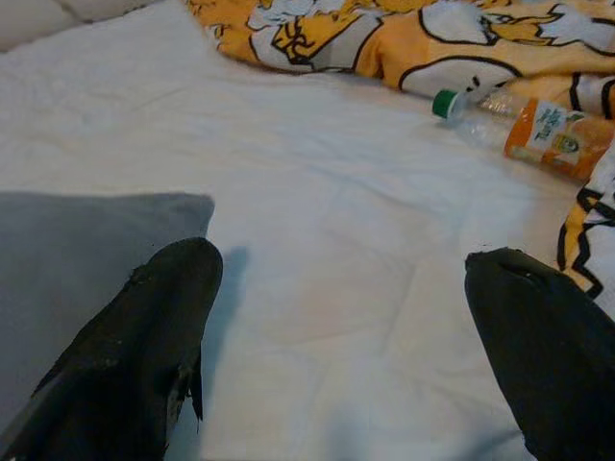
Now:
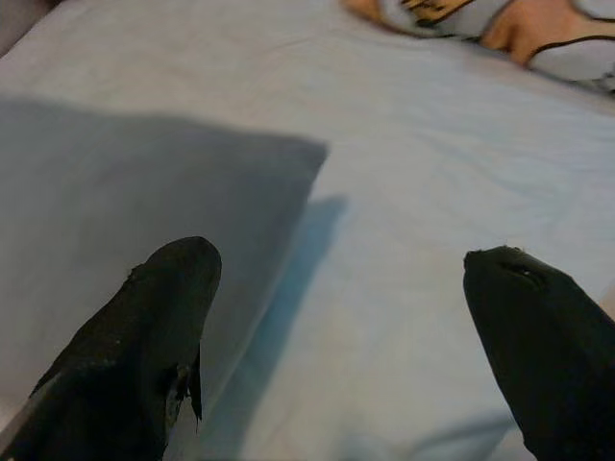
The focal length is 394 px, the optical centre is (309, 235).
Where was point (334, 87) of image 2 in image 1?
[219, 133]
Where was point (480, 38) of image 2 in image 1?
[353, 69]
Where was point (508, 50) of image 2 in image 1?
[380, 76]
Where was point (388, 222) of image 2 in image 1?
[293, 265]
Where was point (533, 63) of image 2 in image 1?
[404, 86]
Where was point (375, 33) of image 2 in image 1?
[253, 74]
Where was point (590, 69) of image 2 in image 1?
[453, 86]
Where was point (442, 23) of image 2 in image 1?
[314, 59]
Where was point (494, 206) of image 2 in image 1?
[396, 228]
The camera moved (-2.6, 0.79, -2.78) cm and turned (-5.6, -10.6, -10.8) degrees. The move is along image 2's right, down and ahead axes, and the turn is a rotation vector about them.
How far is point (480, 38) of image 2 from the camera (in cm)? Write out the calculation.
In image 1: (353, 69)
Lens distortion: small
Corrected for the turn = (353, 69) rotated by (5.6, 10.6, 10.8) degrees = (471, 32)
Disparity in x = 471 - 480 = -9 px, too small to triangulate
Depth by eye ≈ 51.2 cm
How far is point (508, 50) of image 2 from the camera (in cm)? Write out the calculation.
In image 1: (380, 76)
Lens distortion: small
Corrected for the turn = (380, 76) rotated by (5.6, 10.6, 10.8) degrees = (500, 43)
Disparity in x = 500 - 508 = -8 px, too small to triangulate
Depth by eye ≈ 49.4 cm
